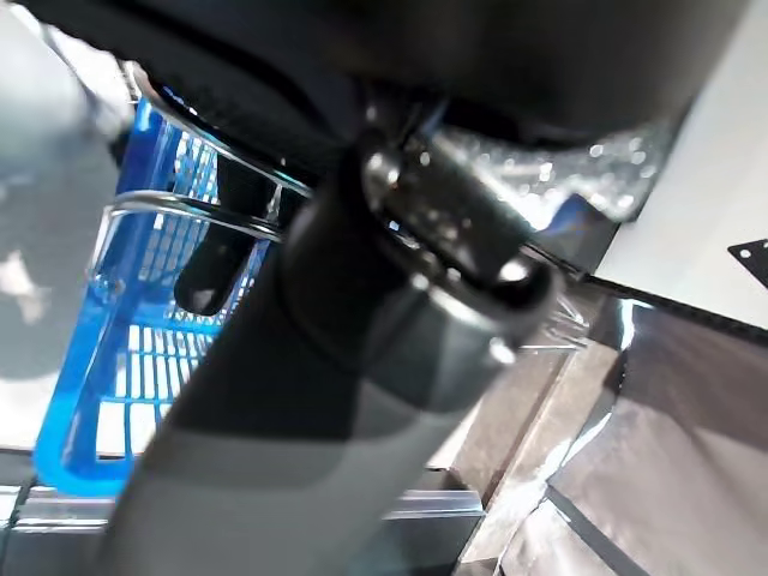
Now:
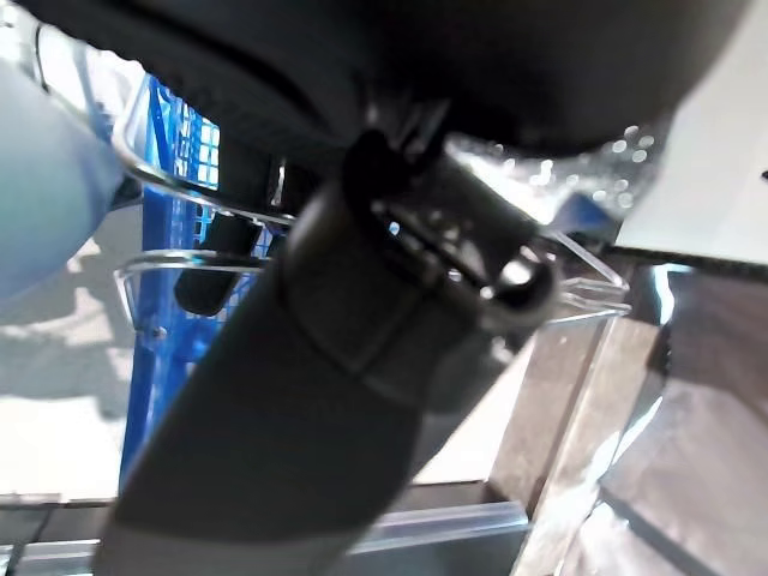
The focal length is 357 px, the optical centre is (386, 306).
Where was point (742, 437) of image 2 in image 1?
[674, 455]
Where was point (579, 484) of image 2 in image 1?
[531, 480]
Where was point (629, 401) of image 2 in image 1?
[584, 413]
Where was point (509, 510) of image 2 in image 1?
[466, 497]
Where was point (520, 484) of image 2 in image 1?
[479, 475]
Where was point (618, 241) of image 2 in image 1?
[597, 273]
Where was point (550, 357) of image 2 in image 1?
[522, 366]
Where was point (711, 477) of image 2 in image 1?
[643, 485]
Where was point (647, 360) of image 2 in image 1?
[604, 379]
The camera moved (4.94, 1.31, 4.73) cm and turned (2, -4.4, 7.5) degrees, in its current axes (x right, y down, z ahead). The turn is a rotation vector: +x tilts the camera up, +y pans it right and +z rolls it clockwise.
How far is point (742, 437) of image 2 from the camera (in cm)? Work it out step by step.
Match in image 1: (674, 455)
Lens distortion: small
With the camera's turn undone = (674, 455) rotated by (-2, 4.4, -7.5) degrees = (747, 437)
Parallax in x = 747 − 742 = 5 px, too small to triangulate
Depth by eye ≈ 59.5 cm
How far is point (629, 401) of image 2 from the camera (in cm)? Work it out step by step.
Match in image 1: (584, 413)
Lens distortion: small
With the camera's turn undone = (584, 413) rotated by (-2, 4.4, -7.5) degrees = (638, 402)
Parallax in x = 638 − 629 = 9 px, too small to triangulate
Depth by eye ≈ 70.4 cm
